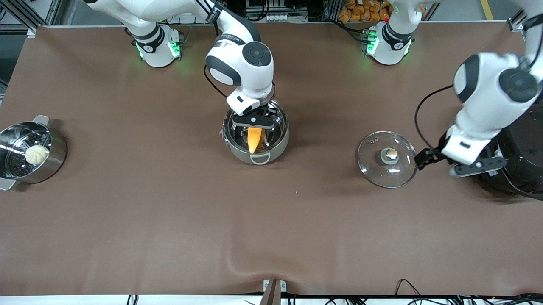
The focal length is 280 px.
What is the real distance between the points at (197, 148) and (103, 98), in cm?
49.6
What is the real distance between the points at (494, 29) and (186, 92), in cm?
147.4
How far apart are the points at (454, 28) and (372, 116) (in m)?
0.642
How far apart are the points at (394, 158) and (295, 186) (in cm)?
38.7
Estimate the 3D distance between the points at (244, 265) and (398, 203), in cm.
60.9
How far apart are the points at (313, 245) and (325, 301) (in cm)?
18.3
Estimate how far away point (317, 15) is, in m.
2.351
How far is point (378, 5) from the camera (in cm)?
214.2
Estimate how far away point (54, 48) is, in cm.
132.7
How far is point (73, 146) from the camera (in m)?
1.157
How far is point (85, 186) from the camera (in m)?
1.093
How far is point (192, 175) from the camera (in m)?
1.102
